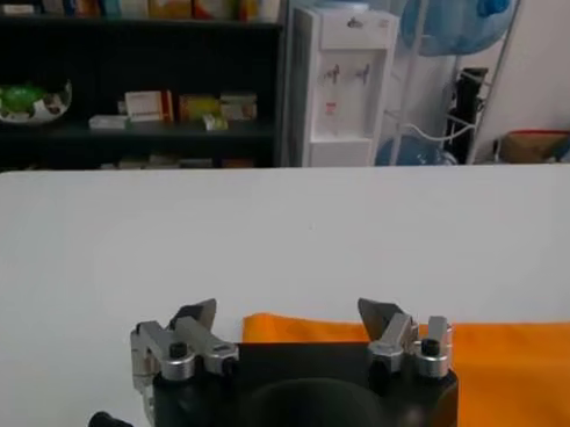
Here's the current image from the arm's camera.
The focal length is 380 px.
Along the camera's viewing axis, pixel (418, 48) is 134.7 centimetres out.
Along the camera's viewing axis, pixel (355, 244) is 33.0 centimetres out.
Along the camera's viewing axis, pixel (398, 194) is 40.5 centimetres out.
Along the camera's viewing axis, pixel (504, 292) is 28.8 centimetres out.
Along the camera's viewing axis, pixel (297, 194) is 39.5 centimetres out.
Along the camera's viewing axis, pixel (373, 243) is 33.2 centimetres out.
